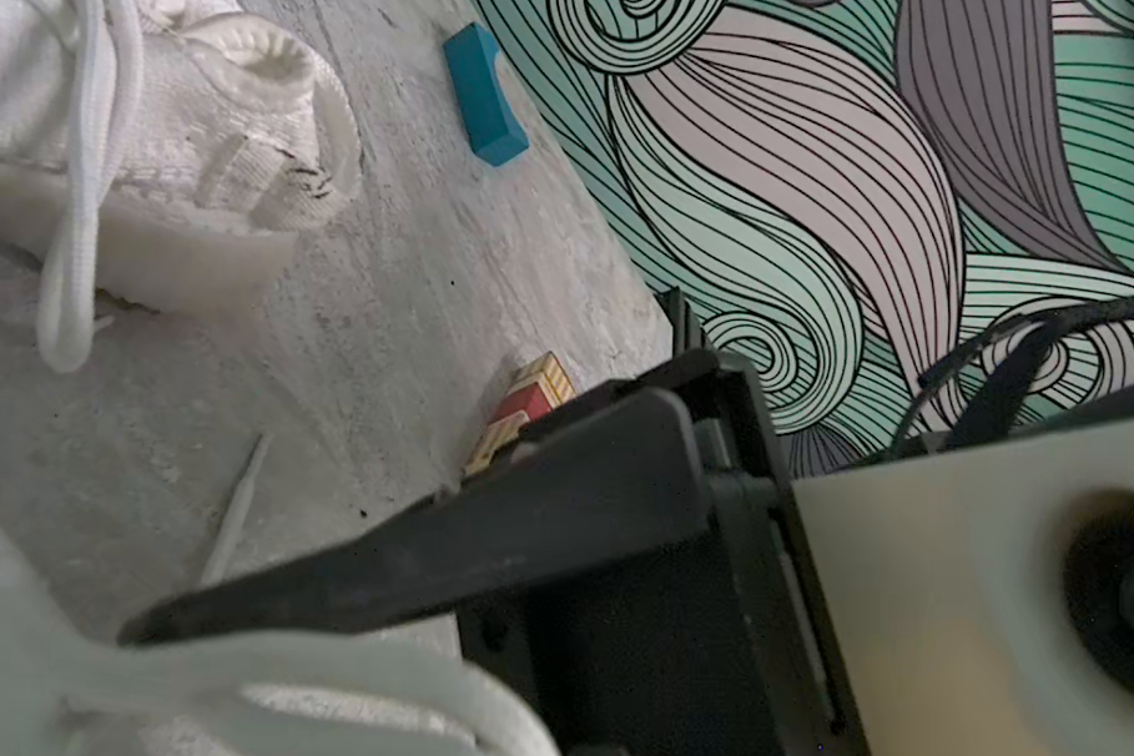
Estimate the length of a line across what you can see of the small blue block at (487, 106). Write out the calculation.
Physical size ~ 8.0 cm
Edges: (463, 29), (505, 161)
Apparent size = sqrt((505 - 463)**2 + (161 - 29)**2) = 139 px
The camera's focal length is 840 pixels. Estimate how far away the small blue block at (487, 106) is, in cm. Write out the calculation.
Distance = focal length * physical size / apparent size = 840 * 8.0 / 139 = 48.3 cm
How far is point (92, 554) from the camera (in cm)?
20.0
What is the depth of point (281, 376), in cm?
27.8
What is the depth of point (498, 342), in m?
0.421
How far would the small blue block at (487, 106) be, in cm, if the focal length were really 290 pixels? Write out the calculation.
Distance = focal length * physical size / apparent size = 290 * 8.0 / 139 = 16.7 cm
